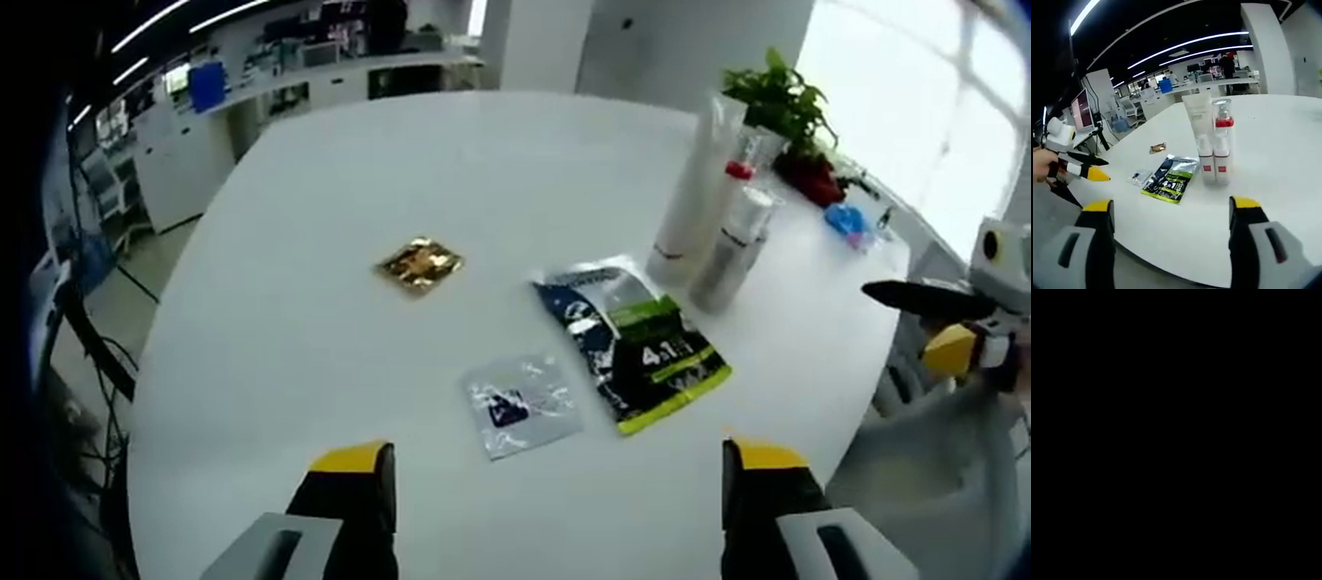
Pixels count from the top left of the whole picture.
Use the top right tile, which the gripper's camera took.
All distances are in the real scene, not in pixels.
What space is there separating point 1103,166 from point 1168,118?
1.638 ft

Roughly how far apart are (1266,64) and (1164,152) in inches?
103.17

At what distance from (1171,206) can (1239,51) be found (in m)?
6.225

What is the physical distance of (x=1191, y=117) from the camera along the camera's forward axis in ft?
0.852

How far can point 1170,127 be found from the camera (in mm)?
655

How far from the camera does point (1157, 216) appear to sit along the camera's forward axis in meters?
0.228

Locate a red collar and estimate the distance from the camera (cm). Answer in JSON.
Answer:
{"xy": [1223, 123], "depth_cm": 23.2}

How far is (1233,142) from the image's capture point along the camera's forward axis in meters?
0.245

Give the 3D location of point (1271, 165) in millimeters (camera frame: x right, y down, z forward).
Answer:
(237, 52, 249)

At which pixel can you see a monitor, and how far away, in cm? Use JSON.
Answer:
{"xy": [1080, 111], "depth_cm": 59.6}

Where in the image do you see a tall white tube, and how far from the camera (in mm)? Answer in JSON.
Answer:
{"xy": [1197, 118], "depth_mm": 253}

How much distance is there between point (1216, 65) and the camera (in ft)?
12.732

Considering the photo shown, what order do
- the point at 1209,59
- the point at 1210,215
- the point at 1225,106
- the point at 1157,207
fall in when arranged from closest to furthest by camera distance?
the point at 1210,215, the point at 1225,106, the point at 1157,207, the point at 1209,59

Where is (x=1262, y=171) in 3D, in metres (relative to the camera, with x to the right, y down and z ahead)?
(0.203, 0.064, 0.248)

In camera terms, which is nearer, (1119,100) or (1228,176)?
(1228,176)

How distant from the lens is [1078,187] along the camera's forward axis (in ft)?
1.232

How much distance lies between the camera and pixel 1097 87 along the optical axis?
3545 millimetres

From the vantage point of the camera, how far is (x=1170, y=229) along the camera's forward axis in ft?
0.639

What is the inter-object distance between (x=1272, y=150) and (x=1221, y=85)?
7.416 ft

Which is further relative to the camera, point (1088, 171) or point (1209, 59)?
point (1209, 59)

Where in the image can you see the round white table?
(1292, 150)
